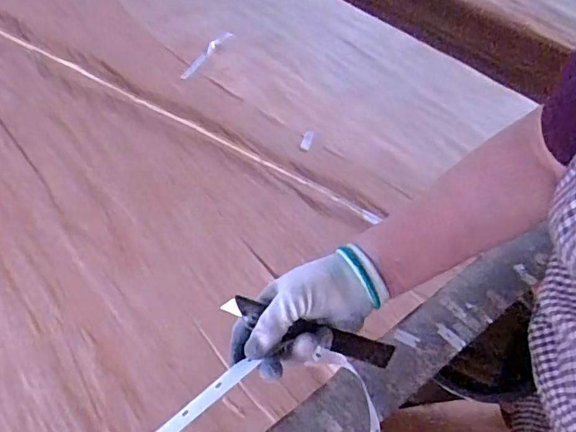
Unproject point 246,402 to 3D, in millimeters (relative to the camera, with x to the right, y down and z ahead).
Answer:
(-41, 186, 485)

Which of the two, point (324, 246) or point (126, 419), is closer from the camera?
point (126, 419)

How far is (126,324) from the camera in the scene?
1.798 ft

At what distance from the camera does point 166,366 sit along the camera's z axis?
0.517 m

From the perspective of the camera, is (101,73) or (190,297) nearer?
(190,297)

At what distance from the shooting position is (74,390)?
0.488m

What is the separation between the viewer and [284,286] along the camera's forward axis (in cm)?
41.9

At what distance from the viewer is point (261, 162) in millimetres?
762

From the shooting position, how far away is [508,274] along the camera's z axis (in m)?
0.612

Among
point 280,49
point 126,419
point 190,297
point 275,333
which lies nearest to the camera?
point 275,333

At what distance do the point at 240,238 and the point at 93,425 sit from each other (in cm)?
28.4

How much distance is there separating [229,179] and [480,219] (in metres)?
0.398

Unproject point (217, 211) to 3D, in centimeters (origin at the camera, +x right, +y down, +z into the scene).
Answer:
(-9.9, -0.6, 68.5)

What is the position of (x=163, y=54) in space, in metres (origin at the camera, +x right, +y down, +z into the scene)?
(-0.272, -0.352, 1.062)

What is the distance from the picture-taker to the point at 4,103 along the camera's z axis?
83.7cm

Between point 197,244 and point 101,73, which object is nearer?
point 197,244

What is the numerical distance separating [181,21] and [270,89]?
432 mm

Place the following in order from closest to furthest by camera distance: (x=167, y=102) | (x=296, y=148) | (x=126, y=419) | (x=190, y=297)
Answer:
(x=126, y=419) → (x=190, y=297) → (x=296, y=148) → (x=167, y=102)

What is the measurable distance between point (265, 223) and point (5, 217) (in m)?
0.357

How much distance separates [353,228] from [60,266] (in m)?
0.378

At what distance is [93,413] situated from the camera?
1.550ft

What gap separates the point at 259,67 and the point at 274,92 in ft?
0.360

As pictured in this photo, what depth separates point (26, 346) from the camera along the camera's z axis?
51.4 cm
